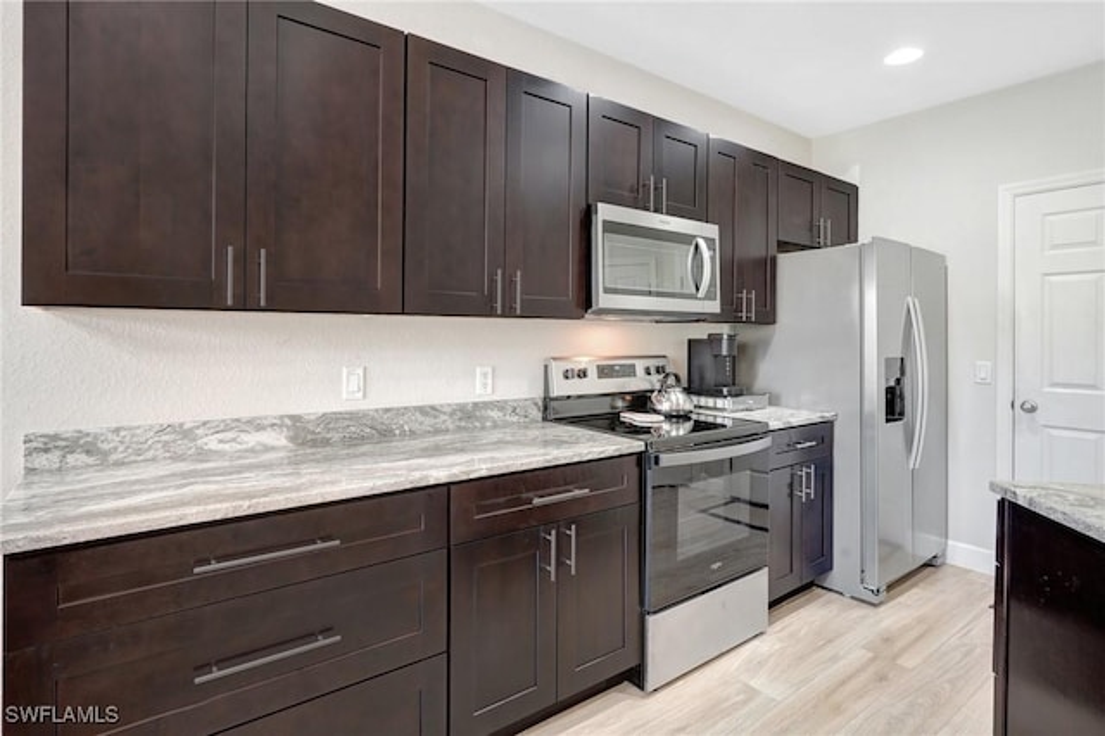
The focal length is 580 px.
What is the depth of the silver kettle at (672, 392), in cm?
284.6
